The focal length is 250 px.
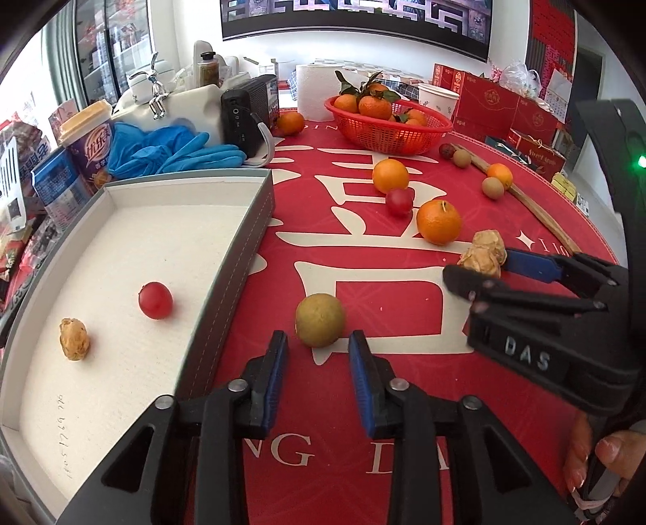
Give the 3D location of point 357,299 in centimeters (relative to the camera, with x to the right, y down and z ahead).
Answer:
(2.4, 1.4, 14.6)

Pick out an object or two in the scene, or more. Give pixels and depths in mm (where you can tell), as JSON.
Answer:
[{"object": "black radio", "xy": [248, 115], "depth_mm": 218}, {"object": "small red fruit", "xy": [156, 300], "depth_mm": 121}, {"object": "grey tray", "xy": [250, 226], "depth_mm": 144}, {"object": "brown husked fruit", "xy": [74, 338]}, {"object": "round green-brown fruit", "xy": [320, 320], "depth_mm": 112}]

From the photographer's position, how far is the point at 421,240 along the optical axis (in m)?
0.177

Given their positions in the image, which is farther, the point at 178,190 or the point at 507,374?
the point at 178,190

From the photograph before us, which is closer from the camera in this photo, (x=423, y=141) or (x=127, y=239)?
(x=127, y=239)

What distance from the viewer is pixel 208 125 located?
0.220m

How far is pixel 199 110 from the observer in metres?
0.205

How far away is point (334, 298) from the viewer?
121 millimetres

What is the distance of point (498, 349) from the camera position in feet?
0.256

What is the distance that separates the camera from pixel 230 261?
0.401 ft

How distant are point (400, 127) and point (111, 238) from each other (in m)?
0.315

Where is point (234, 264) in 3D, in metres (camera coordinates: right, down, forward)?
(-0.044, -0.006, 0.129)

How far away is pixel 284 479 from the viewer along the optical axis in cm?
8.6

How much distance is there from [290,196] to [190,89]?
176 mm

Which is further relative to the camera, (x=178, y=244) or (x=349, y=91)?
(x=349, y=91)

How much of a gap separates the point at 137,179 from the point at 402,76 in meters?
1.574

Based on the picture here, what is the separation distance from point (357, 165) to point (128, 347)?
10.43 inches

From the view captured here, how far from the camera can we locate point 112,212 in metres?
0.204
